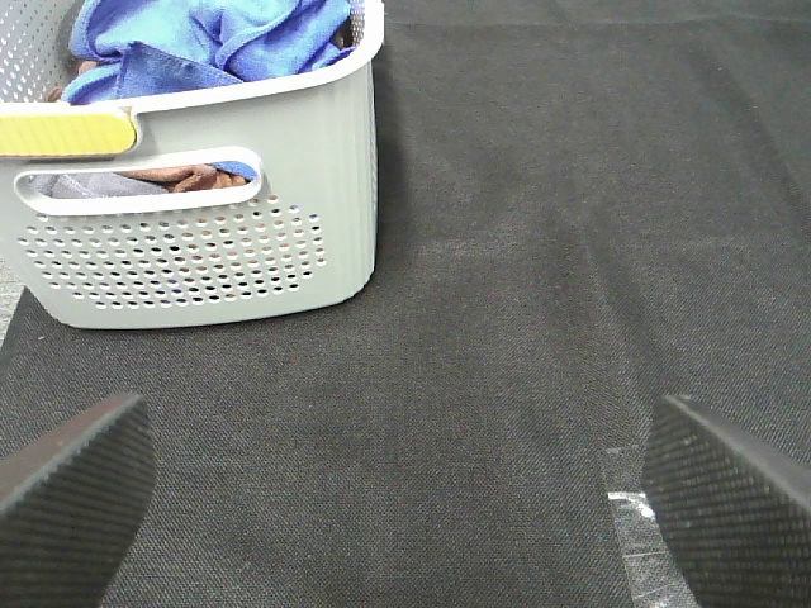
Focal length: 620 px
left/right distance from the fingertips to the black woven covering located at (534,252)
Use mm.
Roughly 105 mm right.
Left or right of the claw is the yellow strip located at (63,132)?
Looks like left.
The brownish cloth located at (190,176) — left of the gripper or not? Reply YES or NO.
YES.
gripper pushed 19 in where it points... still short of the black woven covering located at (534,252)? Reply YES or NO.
NO.
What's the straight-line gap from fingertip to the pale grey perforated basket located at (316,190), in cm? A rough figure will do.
The fingertips are 25 cm from the pale grey perforated basket located at (316,190).
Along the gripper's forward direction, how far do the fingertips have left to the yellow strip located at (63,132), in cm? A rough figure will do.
Roughly 19 cm ahead of the tips.
